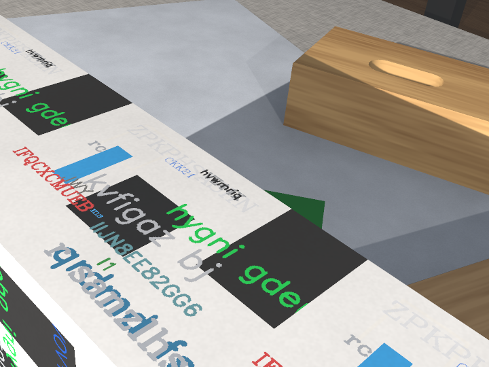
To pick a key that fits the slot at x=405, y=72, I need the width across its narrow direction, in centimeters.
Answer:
2
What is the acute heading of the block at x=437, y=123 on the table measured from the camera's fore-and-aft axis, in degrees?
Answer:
67
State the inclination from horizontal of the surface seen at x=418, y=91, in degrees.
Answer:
0
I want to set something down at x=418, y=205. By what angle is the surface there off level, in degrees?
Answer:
0
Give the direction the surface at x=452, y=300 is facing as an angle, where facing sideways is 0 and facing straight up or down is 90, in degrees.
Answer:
90
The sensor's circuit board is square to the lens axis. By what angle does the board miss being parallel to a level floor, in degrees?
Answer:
54
